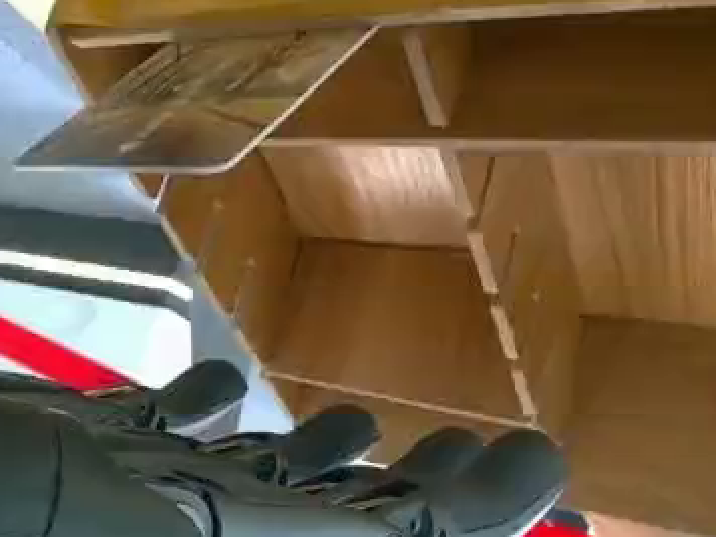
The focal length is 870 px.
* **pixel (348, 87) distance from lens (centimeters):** 20.4
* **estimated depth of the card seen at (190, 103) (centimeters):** 16.4
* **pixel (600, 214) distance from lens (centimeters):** 24.7
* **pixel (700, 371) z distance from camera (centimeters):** 25.9
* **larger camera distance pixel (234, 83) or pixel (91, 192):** pixel (91, 192)
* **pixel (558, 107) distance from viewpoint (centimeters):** 17.5
